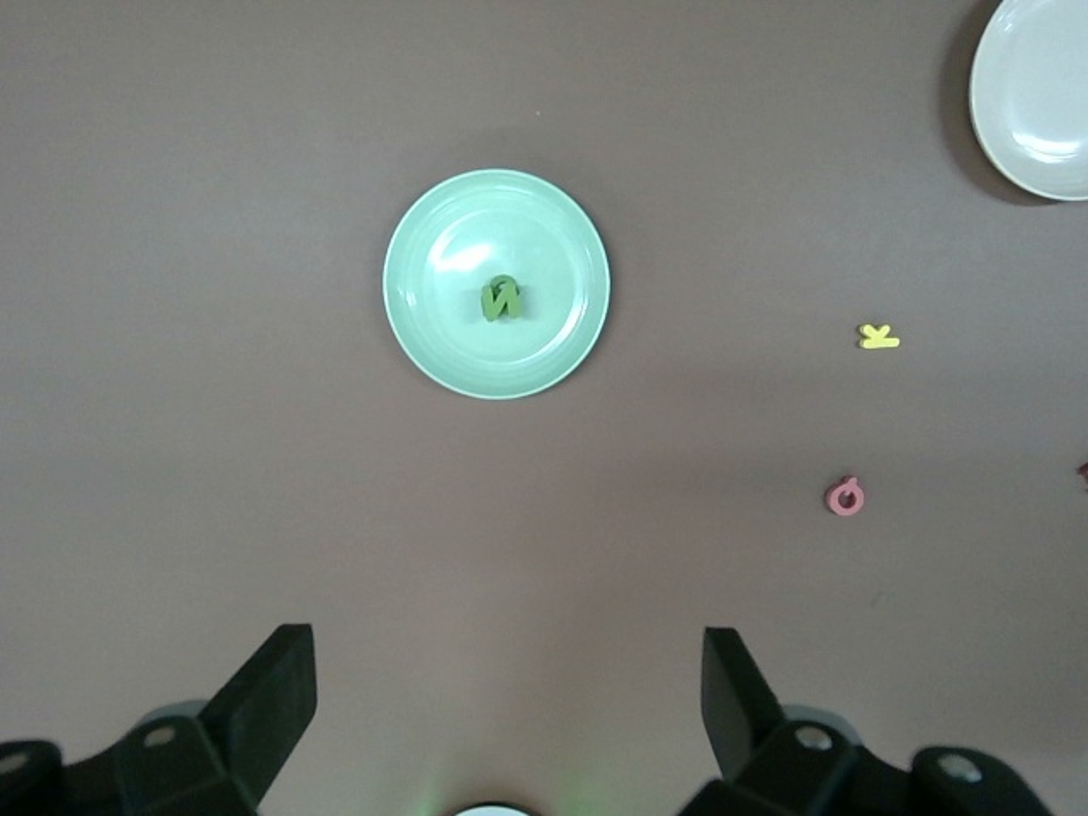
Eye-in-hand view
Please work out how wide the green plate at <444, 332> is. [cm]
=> 20.0 cm
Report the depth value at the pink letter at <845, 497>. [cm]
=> 63.7 cm
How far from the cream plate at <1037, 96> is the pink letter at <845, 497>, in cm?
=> 38.7 cm
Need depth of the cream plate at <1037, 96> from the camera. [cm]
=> 56.6 cm
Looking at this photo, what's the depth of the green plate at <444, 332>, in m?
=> 0.609 m
